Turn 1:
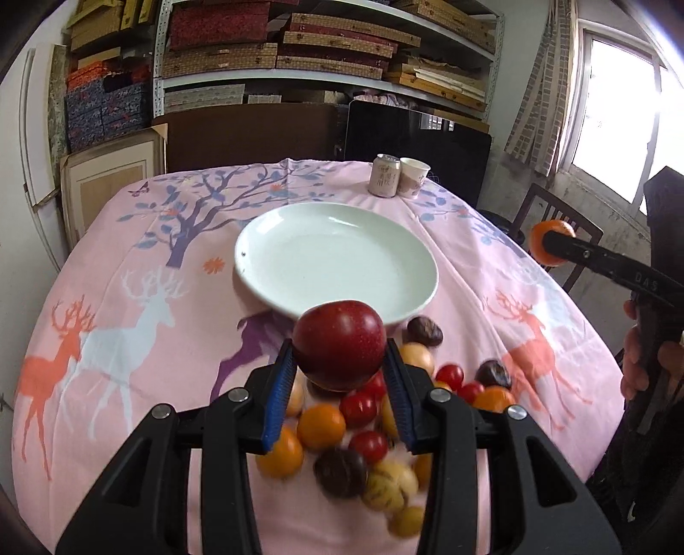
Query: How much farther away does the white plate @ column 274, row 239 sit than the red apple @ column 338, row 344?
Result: 26.4 centimetres
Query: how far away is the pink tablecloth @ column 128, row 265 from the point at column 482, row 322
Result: 48.9 centimetres
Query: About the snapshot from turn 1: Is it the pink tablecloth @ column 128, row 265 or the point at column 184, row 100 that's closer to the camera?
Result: the pink tablecloth @ column 128, row 265
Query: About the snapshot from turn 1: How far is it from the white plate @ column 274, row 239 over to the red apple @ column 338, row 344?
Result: 29.1 centimetres
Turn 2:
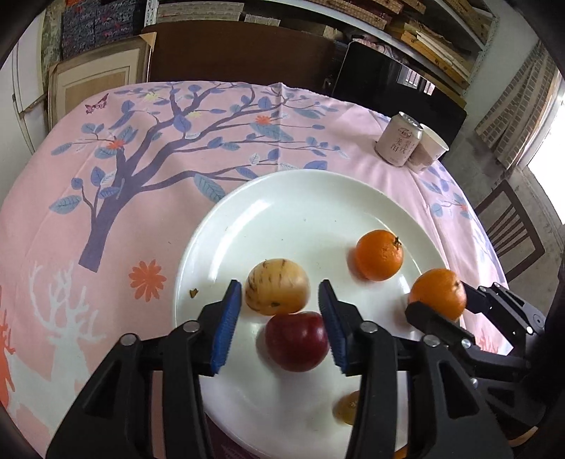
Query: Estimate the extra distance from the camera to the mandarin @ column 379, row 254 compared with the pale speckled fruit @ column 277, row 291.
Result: 5.2 centimetres
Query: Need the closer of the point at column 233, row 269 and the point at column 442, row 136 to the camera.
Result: the point at column 233, row 269
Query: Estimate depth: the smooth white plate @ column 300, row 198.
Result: 20.2 centimetres
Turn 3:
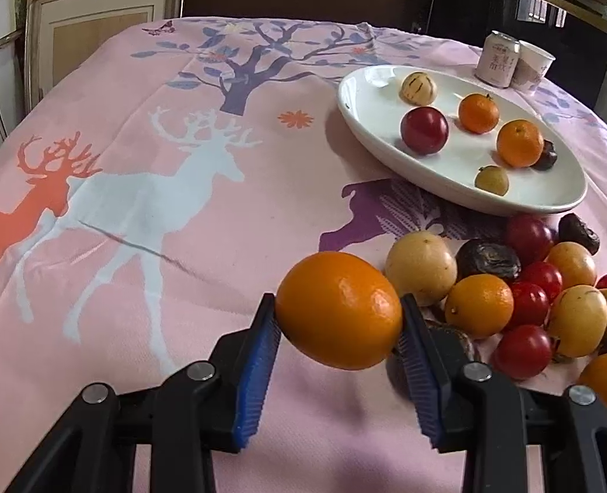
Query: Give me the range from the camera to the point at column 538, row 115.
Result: 43.5 centimetres
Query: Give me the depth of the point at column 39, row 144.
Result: 24.9 centimetres
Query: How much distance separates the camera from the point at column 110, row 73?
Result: 36.0 centimetres
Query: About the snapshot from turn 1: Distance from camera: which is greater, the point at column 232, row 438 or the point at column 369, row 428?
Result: the point at column 369, row 428
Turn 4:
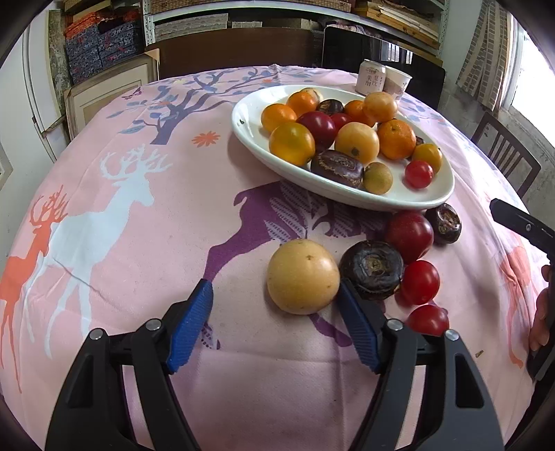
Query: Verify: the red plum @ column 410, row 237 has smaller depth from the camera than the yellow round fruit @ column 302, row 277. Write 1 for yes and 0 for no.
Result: 0
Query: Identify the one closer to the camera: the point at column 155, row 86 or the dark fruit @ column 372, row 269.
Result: the dark fruit @ column 372, row 269
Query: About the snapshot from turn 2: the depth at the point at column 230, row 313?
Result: 9.4 centimetres
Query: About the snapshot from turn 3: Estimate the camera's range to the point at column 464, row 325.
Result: 16.7 centimetres
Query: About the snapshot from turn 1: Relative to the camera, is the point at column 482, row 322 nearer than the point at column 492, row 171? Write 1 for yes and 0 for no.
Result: 1
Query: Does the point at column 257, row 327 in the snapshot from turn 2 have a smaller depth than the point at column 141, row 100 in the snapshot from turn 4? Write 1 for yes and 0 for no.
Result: 1
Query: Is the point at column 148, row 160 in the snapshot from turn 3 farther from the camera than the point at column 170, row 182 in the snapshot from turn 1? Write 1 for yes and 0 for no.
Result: 0
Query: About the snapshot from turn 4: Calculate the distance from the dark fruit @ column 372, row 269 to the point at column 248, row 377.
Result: 9.3 centimetres
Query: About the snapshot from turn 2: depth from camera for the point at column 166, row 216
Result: 17.7 centimetres
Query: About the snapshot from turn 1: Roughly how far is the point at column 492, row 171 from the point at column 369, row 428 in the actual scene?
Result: 183.1 centimetres
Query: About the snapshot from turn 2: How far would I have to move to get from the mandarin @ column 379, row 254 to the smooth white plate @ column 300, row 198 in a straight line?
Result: 8.8 centimetres
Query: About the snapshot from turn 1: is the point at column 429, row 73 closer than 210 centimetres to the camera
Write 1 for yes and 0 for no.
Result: 1
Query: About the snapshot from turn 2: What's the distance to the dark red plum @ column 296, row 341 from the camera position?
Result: 10.9 centimetres
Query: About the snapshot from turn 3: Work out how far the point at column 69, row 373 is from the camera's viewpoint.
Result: 13.5 centimetres
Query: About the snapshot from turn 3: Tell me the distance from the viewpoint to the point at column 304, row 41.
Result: 51.6 centimetres
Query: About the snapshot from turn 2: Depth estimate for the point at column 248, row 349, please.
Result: 12.9 centimetres
